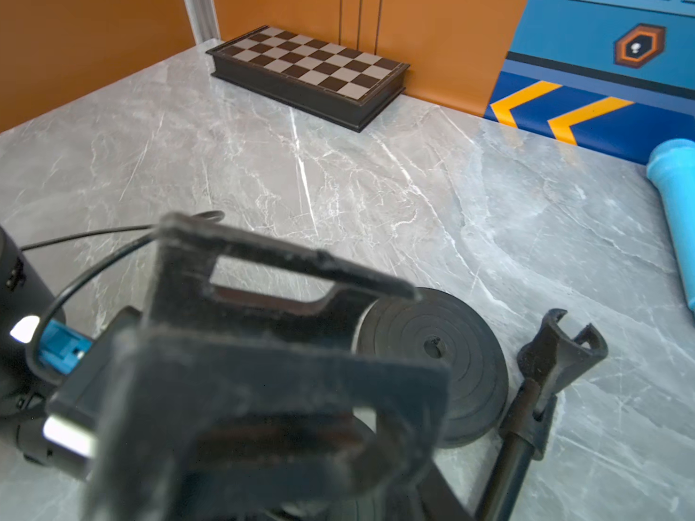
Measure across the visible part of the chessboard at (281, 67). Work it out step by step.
Real size ≈ 32.4 cm
Edge pixels: (213, 48), (392, 100)
Size in pixels = √((392 - 213)² + (100 - 48)²) = 186 px
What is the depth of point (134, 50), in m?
0.614
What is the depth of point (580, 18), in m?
0.388
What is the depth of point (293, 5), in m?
0.583
